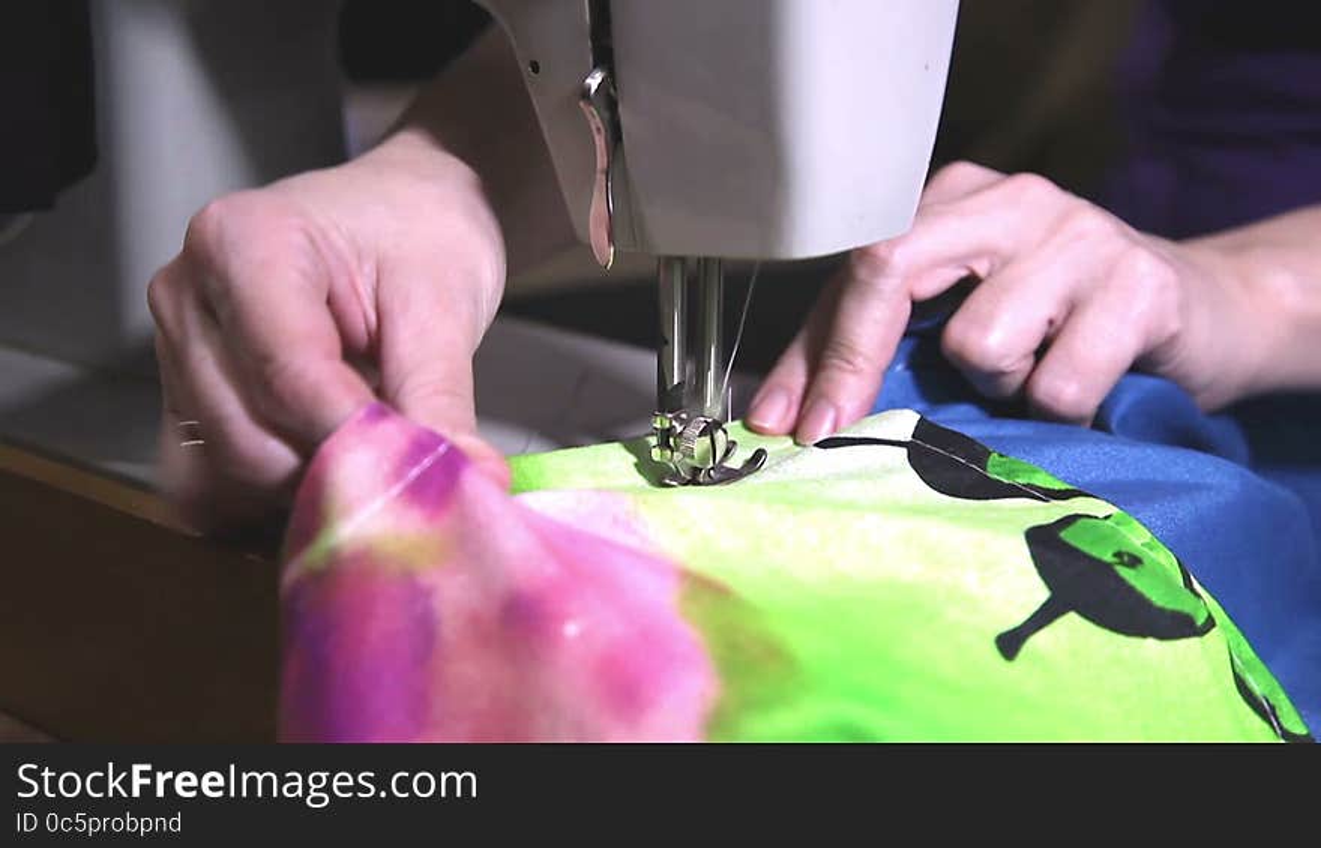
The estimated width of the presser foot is 0.016 metres.
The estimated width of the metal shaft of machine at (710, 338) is 0.007 metres.
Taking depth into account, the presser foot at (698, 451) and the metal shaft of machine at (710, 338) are 0.028 metres apart.
